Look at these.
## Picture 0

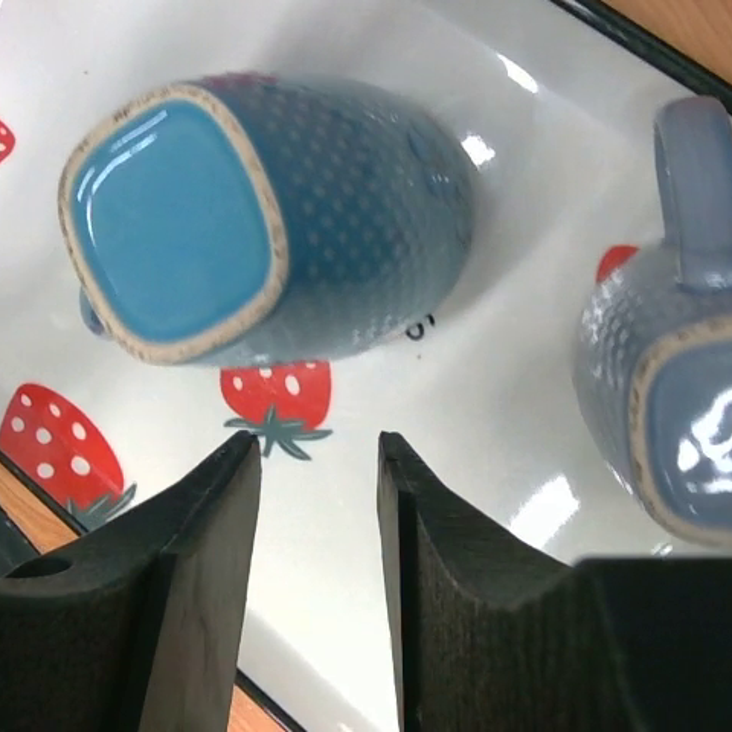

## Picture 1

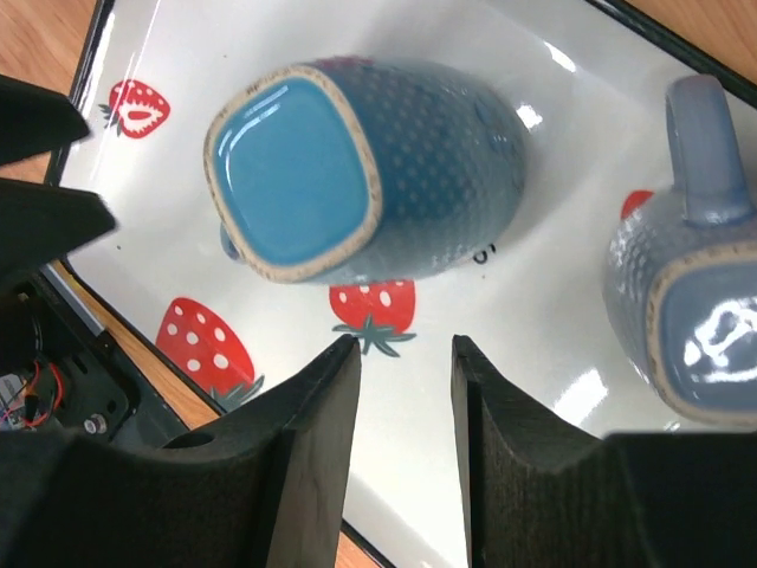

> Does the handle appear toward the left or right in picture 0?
right
